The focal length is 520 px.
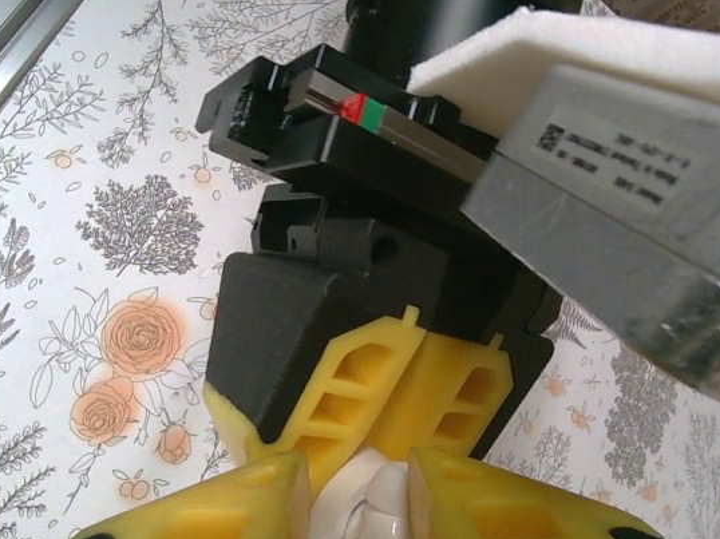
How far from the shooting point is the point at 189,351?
10.97 inches

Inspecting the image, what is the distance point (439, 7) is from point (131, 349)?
0.225 meters

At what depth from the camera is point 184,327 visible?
0.280m

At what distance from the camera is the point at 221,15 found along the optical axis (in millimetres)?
330

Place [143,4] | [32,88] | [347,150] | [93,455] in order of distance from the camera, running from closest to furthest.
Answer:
[347,150], [93,455], [32,88], [143,4]

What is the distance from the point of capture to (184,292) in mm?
284

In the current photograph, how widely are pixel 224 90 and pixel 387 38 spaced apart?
0.039 m

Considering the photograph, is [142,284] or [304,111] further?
[142,284]

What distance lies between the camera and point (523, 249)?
0.061m

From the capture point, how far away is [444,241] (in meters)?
0.107

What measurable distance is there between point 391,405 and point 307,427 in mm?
24

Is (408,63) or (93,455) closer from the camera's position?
(408,63)

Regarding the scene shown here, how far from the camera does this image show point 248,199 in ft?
1.027

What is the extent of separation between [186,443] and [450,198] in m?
0.226

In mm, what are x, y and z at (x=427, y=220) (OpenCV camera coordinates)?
(13, -9, 99)

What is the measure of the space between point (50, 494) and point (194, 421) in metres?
0.071

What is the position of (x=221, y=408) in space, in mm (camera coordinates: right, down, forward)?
(-30, 31, 114)

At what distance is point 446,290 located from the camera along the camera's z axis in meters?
0.115

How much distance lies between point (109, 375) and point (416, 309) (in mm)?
212

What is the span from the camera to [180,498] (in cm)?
7.2

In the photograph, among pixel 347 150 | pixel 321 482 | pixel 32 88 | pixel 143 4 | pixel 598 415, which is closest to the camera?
pixel 347 150

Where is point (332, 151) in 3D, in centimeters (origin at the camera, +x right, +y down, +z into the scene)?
(-0.4, -1.9, 8.5)

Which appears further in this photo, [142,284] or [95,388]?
[142,284]
